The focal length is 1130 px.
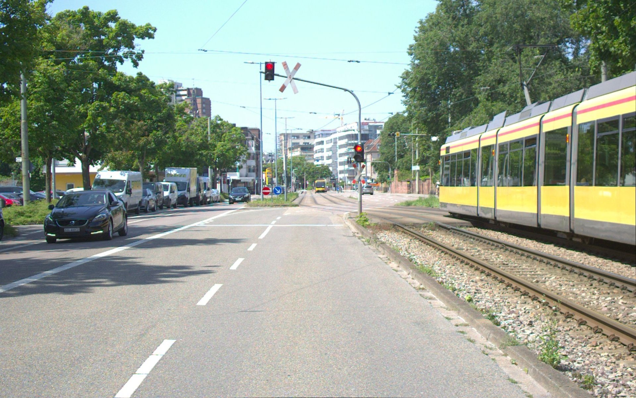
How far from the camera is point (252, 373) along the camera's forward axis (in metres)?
9.02

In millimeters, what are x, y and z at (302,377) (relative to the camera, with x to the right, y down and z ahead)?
(-106, 1409, 8840)

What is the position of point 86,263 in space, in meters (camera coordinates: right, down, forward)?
(-4.25, 1.27, 21.04)

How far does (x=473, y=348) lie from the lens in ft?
34.2

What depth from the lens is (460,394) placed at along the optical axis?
8.08m

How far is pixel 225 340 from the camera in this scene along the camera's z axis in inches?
434

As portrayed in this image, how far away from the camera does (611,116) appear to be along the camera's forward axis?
848 inches

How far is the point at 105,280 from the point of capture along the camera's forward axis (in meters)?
17.9

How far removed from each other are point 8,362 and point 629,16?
105 ft

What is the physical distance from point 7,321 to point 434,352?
504 centimetres

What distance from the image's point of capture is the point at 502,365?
372 inches

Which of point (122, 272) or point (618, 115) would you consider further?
point (618, 115)

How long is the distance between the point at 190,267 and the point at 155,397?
1238 cm

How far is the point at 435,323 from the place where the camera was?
12.3 meters

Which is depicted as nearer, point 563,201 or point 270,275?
point 270,275

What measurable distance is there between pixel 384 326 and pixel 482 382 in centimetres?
340

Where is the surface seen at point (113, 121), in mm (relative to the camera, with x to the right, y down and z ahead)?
(-11241, -4056, 63020)

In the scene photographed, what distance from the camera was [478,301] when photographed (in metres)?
13.8

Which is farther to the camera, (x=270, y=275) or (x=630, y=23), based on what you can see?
(x=630, y=23)

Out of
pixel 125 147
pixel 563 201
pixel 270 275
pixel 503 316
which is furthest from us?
pixel 125 147

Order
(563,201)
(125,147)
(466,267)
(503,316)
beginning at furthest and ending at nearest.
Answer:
(125,147), (563,201), (466,267), (503,316)

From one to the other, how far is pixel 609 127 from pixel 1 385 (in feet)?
50.6

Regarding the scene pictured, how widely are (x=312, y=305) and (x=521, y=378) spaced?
541 centimetres
